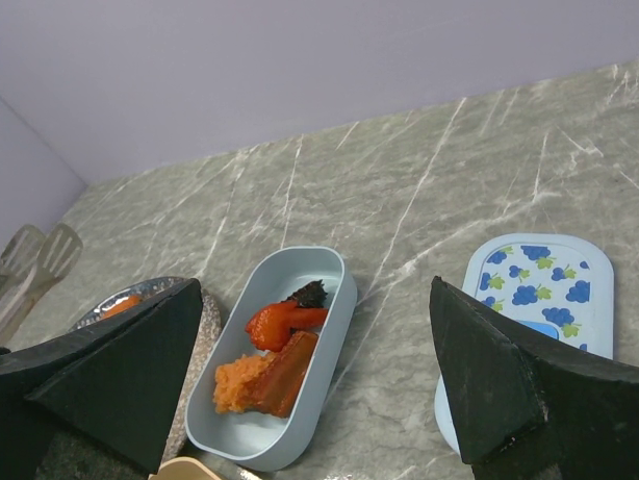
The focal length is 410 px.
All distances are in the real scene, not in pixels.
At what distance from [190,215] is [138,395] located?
0.54 m

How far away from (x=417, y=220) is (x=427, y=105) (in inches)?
8.30

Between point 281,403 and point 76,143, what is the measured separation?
744 mm

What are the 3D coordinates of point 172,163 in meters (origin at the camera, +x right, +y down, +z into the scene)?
(-0.276, -0.143, 0.771)

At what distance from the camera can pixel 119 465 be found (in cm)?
9.3

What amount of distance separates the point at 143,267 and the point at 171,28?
0.34 m

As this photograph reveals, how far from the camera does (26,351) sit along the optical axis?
86 mm

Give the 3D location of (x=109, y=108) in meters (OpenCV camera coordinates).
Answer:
(-0.369, -0.231, 0.721)

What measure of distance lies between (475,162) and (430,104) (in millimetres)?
148

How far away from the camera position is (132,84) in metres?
0.67

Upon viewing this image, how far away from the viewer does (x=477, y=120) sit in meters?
0.48

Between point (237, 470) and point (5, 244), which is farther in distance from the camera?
point (5, 244)

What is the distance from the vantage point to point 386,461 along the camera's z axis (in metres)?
0.28

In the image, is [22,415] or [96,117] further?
[96,117]

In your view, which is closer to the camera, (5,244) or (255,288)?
(255,288)

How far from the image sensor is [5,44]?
680mm

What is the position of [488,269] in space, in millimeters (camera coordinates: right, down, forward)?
(138, 24, 331)

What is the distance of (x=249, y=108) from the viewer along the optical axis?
63.6 centimetres

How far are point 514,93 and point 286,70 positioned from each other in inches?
11.77

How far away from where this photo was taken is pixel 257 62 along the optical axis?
57.4 centimetres

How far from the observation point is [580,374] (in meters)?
0.06

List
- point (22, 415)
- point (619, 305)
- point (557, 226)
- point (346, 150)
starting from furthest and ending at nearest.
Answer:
point (346, 150)
point (557, 226)
point (619, 305)
point (22, 415)

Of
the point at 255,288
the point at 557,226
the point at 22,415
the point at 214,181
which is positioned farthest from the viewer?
the point at 214,181
